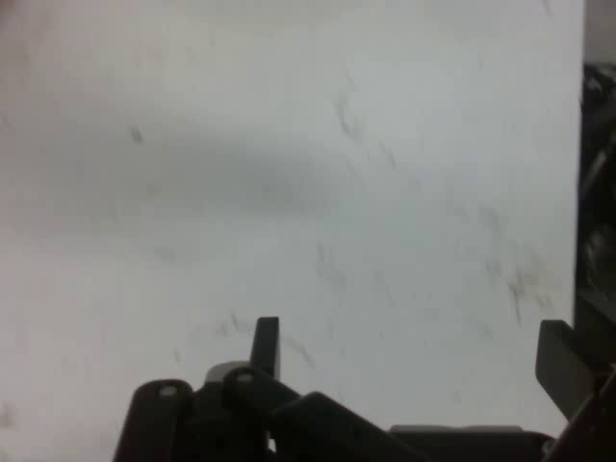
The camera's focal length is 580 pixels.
Prompt: Say the depth of pixel (517, 402). A rough figure will do. Say it as you would aloud.
Response: thirty-five centimetres

Prompt: Say the depth of pixel (188, 273). A rough figure will do. Say it as you would aloud.
Response: thirty-one centimetres

Prompt: Say the depth of pixel (531, 297). A rough figure will do. Say it as you would aloud.
Response: thirty-six centimetres

Prompt: Say the depth of pixel (268, 113). A rough figure will do. Say it as you would aloud.
Response: thirty-three centimetres

Prompt: Say the depth of pixel (137, 211). A rough figure will do. Say it as you would aloud.
Response: thirty-one centimetres

Prompt: Say the depth of pixel (412, 345). A rough figure will do. Say it as you would aloud.
Response: thirty-four centimetres

Prompt: Tell me the distance from the viewpoint to pixel (440, 175). A rough figure will do. Say it as you would aloud.
Response: thirty-five centimetres

